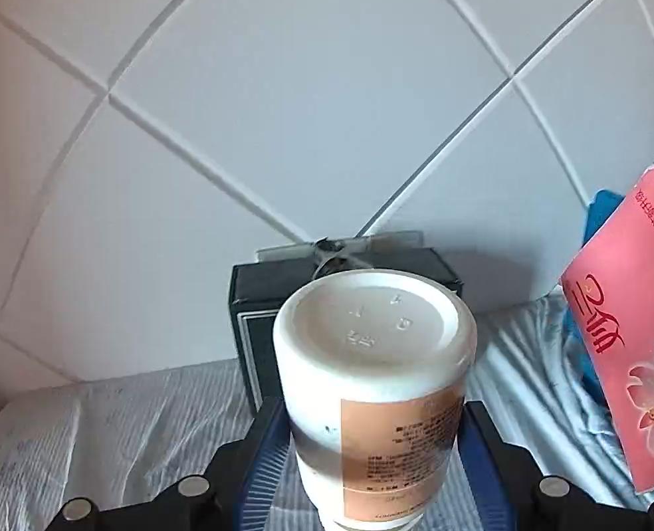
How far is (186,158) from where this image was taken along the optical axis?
0.495m

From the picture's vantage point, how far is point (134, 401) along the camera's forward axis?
54.5cm

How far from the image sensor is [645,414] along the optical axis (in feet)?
0.393

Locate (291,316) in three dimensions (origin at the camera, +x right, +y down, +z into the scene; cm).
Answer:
(-0.9, 1.3, 10.3)

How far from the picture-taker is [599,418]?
41.5cm

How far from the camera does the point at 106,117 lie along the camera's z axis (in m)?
0.443

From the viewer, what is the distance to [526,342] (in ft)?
1.995

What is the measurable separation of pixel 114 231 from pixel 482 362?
1.868 feet

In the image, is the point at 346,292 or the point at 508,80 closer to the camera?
the point at 346,292

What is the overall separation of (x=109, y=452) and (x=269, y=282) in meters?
0.322

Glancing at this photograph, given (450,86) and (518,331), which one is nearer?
(450,86)

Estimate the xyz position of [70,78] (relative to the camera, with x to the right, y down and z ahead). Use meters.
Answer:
(-0.331, -0.244, 0.406)

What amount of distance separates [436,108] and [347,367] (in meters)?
0.546

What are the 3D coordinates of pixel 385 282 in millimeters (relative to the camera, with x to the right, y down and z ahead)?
(17, 5, 116)

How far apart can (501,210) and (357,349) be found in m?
0.631

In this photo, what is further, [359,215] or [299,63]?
[359,215]

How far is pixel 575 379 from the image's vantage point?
485 millimetres

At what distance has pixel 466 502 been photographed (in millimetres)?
372

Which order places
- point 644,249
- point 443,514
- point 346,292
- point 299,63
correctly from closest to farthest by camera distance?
point 346,292 → point 644,249 → point 443,514 → point 299,63

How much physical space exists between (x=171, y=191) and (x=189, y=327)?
20.9 cm

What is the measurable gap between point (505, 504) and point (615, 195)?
47.2cm

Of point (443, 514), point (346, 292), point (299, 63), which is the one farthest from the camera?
point (299, 63)

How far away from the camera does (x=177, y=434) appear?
488 millimetres
